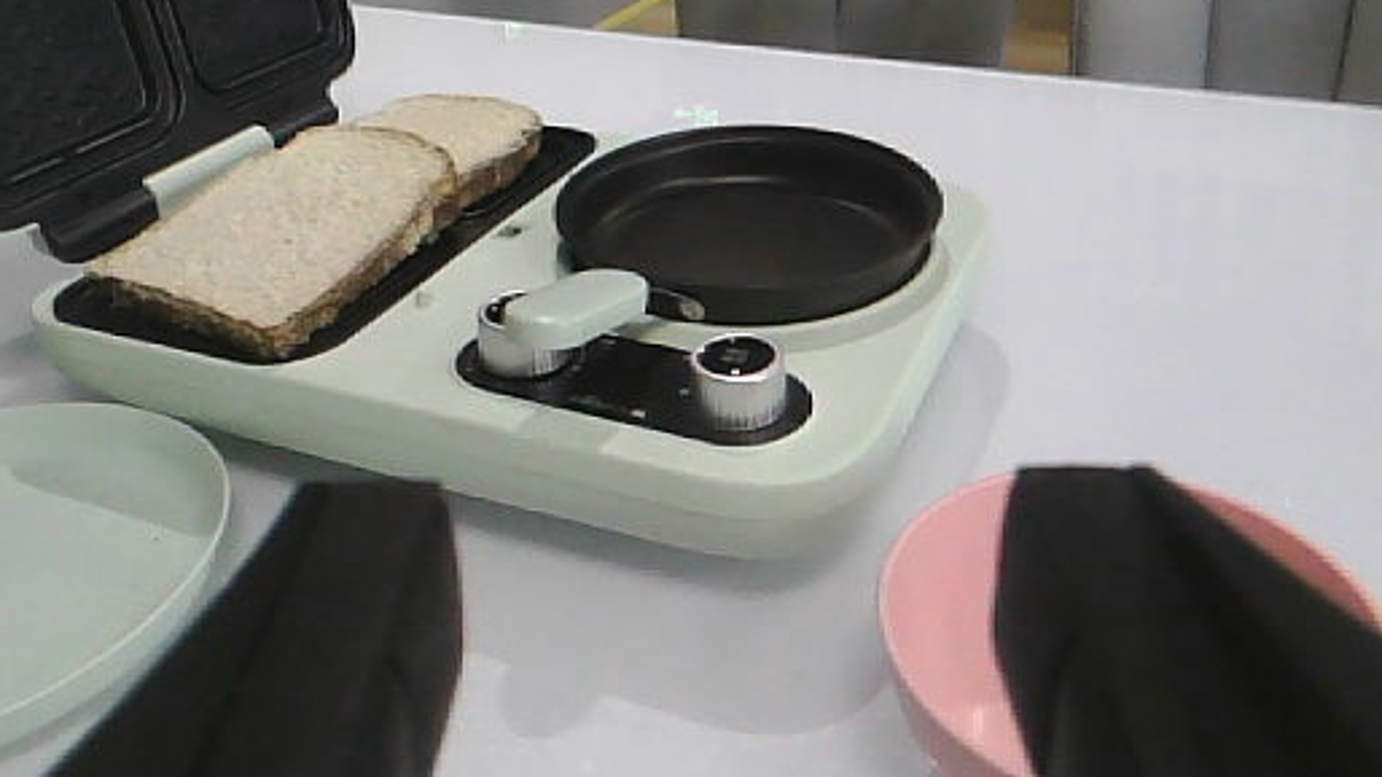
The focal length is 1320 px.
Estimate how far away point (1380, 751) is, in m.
0.067
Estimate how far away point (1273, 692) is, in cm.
7.6
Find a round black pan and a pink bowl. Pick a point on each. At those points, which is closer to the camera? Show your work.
Round black pan: at (767, 224), depth: about 58.6 cm
Pink bowl: at (939, 574), depth: about 38.9 cm
Compare the depths: 38.9 < 58.6
Closer to the camera: pink bowl
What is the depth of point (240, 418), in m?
0.500
